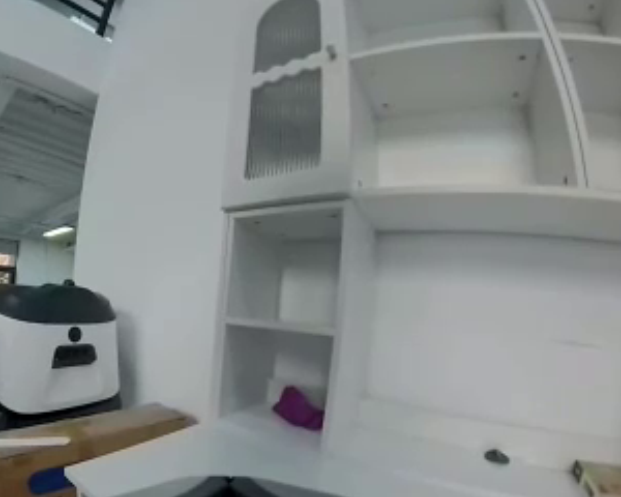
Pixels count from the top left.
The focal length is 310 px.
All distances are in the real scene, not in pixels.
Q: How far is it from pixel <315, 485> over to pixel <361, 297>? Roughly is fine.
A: 38 cm.
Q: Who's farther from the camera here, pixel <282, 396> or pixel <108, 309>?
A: Pixel <108, 309>.
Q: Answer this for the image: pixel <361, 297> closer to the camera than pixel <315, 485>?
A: Nope.
